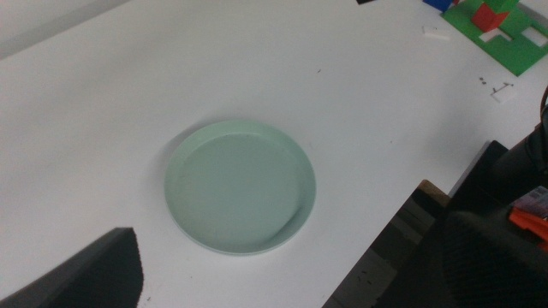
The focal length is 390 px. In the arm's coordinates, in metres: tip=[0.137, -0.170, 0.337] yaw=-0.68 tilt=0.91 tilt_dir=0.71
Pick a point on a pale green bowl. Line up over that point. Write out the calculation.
Pale green bowl: pixel (240, 186)
Where the gripper would land: below the image
Offset right in the image ≈ 0.027 m
Offset up in the image ≈ 0.185 m
Image right, in the arm's axes = (cos(yaw), sin(yaw)) = (cos(-0.68), sin(-0.68)) = (0.778, -0.629)
Image up, in the arm's axes = (-sin(yaw), cos(yaw)) = (0.629, 0.778)
Move = offset right × image right + offset up × image up = 0.027 × (0.778, -0.629) + 0.185 × (0.629, 0.778) = (0.137, 0.127) m
Target = tip + move = (0.137, -0.170) + (0.137, 0.127) = (0.274, -0.043) m
Length of the move = √(0.137² + 0.127²) = 0.187 m
Lined up already (within 0.02 m)? 0.187 ≥ 0.02, so no
